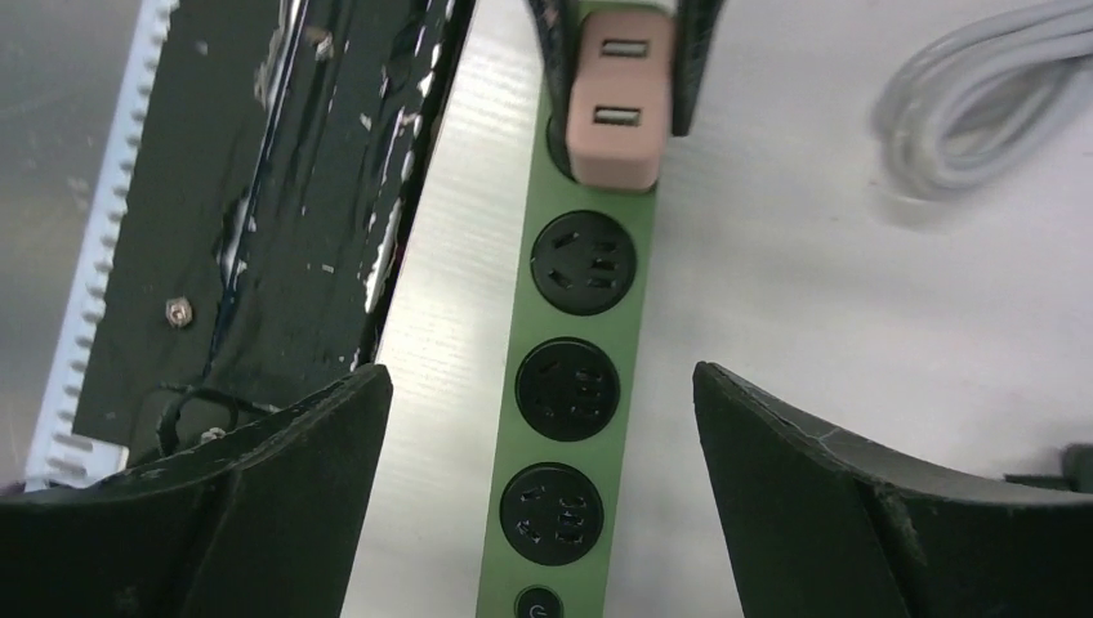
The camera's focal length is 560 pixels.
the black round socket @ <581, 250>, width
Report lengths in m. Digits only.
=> 0.036
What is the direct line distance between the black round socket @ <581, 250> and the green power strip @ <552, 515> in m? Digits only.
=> 0.093
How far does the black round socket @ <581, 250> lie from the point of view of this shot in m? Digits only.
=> 0.193
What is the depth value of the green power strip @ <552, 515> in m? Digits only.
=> 0.195
